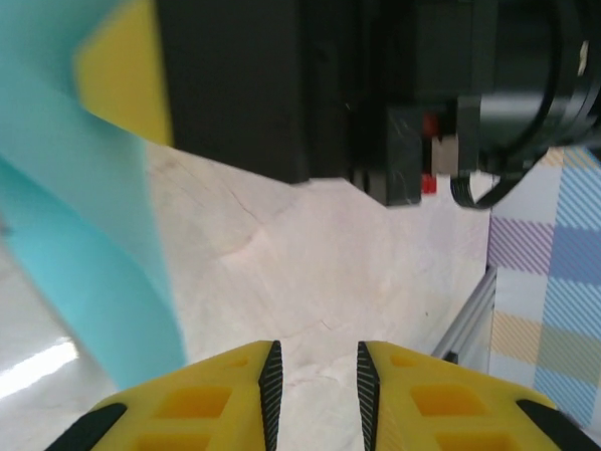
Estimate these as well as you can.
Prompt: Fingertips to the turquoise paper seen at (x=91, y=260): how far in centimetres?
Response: 8

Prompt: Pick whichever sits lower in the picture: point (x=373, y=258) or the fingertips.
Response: the fingertips

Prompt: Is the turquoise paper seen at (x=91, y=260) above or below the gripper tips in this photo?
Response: above

